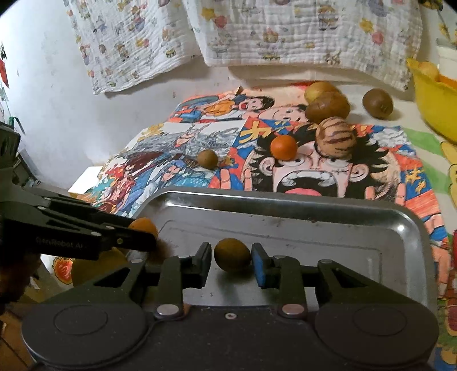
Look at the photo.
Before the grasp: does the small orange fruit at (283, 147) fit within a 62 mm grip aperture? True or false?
true
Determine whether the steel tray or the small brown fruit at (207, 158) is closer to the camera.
the steel tray
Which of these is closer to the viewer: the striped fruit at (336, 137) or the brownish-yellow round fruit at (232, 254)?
the brownish-yellow round fruit
